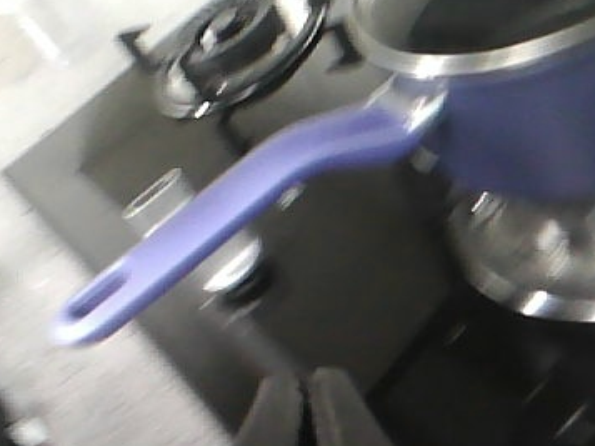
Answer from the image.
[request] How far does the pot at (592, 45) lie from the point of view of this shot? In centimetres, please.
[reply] 30 centimetres
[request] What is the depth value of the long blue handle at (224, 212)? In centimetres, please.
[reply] 32 centimetres
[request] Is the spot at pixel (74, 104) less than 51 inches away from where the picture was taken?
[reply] Yes
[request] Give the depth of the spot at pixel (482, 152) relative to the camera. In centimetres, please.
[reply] 35 centimetres
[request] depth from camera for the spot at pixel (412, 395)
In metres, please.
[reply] 0.41 metres
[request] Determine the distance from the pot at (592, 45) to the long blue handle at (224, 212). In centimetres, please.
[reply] 15 centimetres
